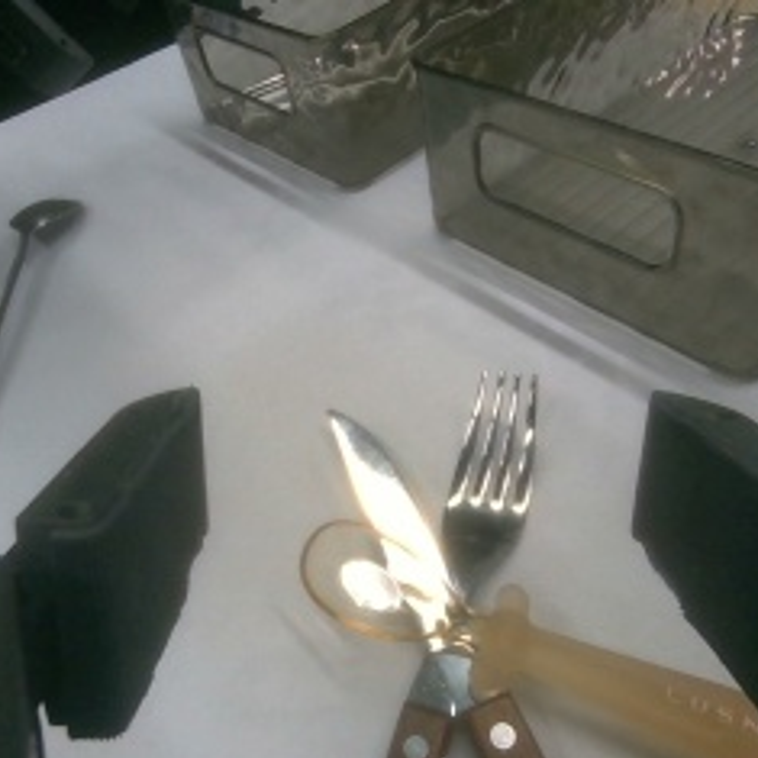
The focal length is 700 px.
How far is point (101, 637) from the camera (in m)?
0.068
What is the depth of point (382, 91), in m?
0.327
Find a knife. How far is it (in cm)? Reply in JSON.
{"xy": [440, 701], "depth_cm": 17.2}
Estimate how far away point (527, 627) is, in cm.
17.3
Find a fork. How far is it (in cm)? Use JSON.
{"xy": [491, 472], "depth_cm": 22.3}
